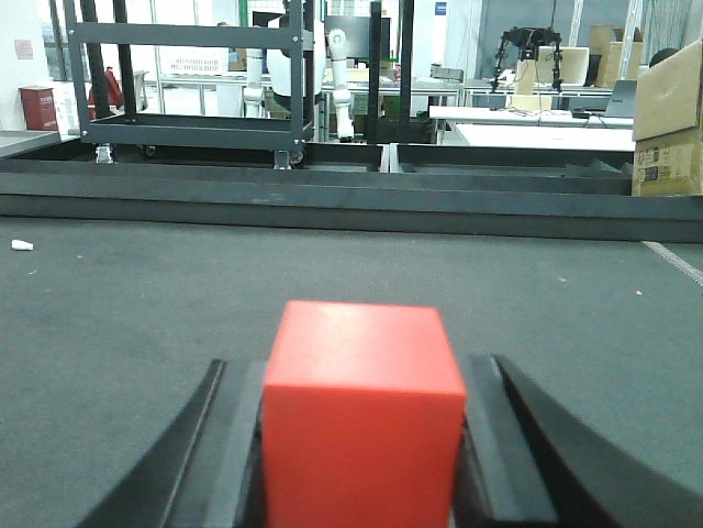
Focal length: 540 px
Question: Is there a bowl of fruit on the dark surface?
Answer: No

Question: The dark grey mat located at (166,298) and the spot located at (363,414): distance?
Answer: The distance separating the dark grey mat located at (166,298) and the spot located at (363,414) is roughly 64.9 cm.

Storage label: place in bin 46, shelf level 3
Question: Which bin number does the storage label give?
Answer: Bin 46

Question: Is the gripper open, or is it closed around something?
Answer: Closed around a block

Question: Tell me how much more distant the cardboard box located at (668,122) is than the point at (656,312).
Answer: The additional distance from the camera to the cardboard box located at (668,122), beyond the point at (656,312), is 27.8 cm.

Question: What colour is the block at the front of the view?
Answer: Red

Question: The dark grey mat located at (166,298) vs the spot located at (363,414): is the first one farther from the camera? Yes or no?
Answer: yes

